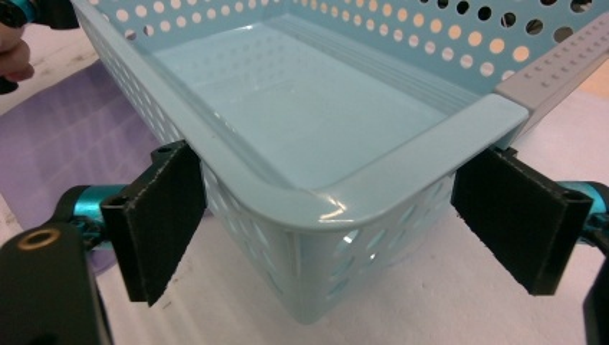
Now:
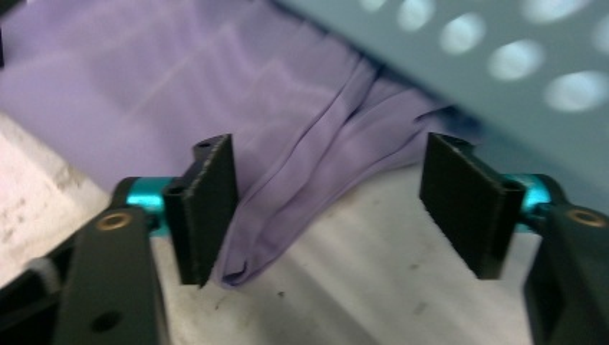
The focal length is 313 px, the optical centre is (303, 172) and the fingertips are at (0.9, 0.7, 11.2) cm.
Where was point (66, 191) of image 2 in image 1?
[9, 225]
